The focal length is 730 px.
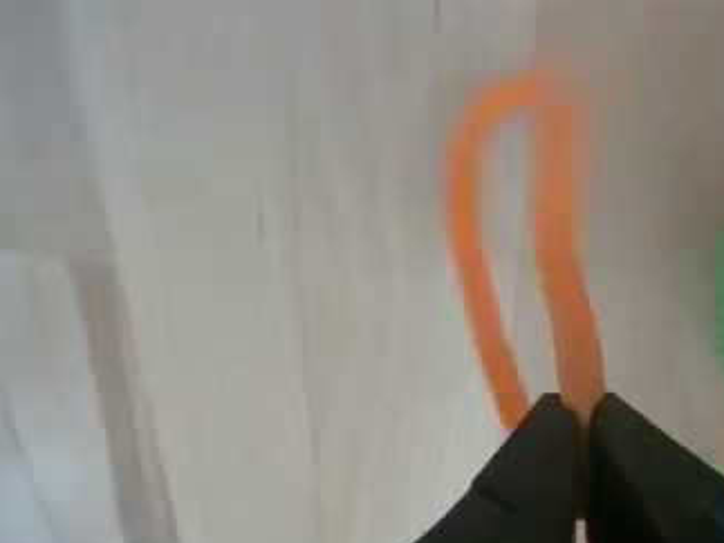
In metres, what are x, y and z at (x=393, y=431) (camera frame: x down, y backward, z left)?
(0.038, -0.174, -0.008)

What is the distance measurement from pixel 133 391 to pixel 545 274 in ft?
0.38

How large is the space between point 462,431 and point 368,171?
0.06 metres

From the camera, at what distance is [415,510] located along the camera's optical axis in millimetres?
183

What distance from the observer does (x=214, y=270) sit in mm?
173

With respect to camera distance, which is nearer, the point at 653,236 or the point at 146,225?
the point at 653,236

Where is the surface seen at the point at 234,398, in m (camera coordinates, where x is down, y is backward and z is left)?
(0.032, -0.189, 0.031)

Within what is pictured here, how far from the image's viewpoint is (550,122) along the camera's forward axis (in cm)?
12.7

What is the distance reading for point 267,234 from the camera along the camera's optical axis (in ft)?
0.53

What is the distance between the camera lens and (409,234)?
0.15 meters

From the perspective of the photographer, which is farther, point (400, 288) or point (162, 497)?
point (162, 497)

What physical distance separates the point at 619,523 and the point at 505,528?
0.02 metres

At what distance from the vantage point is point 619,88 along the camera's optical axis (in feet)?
0.39

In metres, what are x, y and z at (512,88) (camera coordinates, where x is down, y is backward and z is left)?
(-0.032, -0.127, -0.027)

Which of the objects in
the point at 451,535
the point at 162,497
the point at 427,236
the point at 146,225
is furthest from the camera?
the point at 162,497

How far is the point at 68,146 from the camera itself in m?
0.17

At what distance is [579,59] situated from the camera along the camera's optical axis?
0.395 ft

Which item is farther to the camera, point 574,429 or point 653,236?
point 653,236

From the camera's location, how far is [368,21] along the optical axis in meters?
0.13

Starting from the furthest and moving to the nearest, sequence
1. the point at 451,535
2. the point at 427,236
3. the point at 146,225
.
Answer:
1. the point at 146,225
2. the point at 427,236
3. the point at 451,535

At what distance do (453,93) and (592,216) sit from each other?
0.03 m

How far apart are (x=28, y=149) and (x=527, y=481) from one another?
0.15m

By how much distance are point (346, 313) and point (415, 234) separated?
0.088ft
